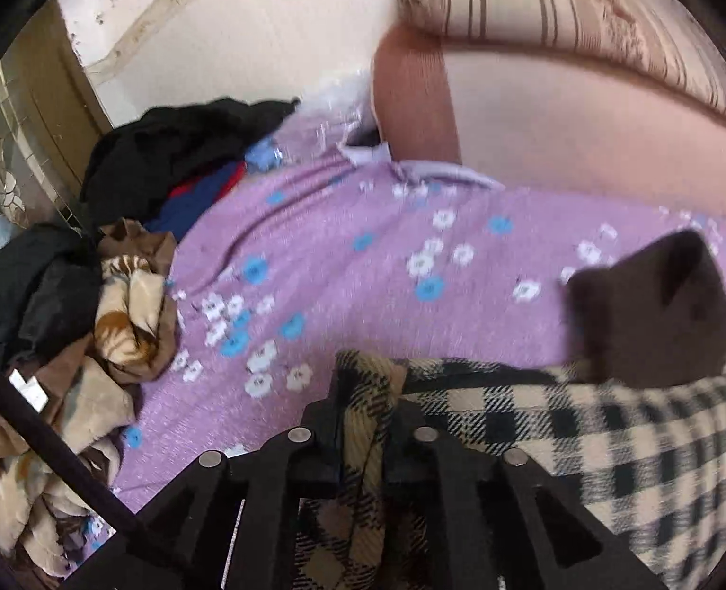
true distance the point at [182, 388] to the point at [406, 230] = 24.5 cm
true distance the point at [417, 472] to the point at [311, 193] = 28.7 cm
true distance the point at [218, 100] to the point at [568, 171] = 56.5 cm
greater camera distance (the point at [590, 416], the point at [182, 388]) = the point at [182, 388]
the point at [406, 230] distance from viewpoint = 26.5 cm
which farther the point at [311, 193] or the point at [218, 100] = the point at [218, 100]
